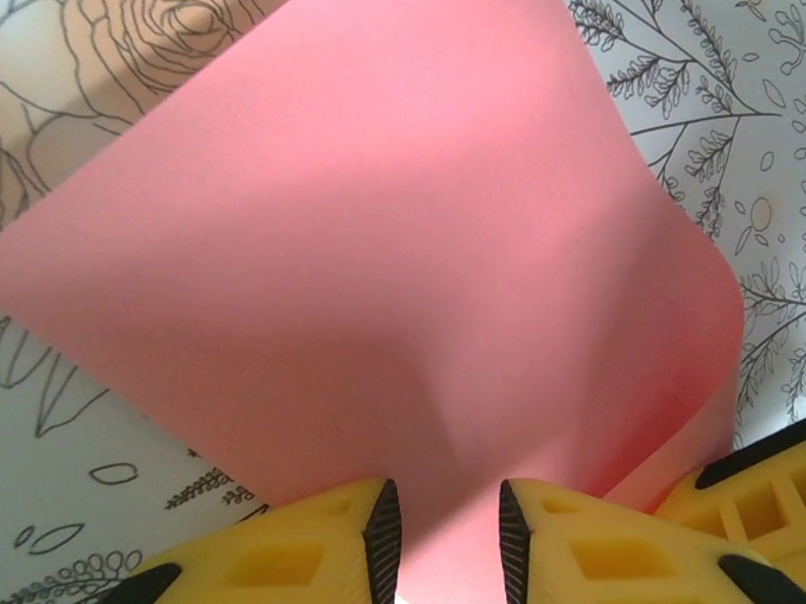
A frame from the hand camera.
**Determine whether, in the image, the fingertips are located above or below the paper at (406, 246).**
In the image, the fingertips are below the paper at (406, 246).

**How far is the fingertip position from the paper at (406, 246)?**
I estimate 0.045 metres.

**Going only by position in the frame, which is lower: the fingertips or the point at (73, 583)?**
In the frame, the point at (73, 583) appears lower than the fingertips.

